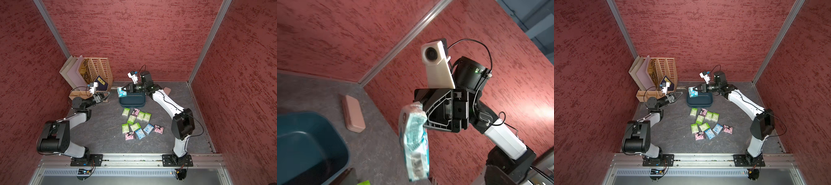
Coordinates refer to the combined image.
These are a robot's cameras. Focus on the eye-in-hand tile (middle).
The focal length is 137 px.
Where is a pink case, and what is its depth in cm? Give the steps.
Position in the image: (353, 116)
Edge pixels: (347, 95), (357, 132)
Apparent size = sqrt((357 - 347)**2 + (132 - 95)**2) = 38 px
Actual size ~ 16.3 cm
Depth = focal length * actual size / apparent size = 137 * 16.3 / 38 = 58.8 cm
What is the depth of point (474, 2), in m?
0.818
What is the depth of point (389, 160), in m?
0.601
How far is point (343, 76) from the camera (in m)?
0.740
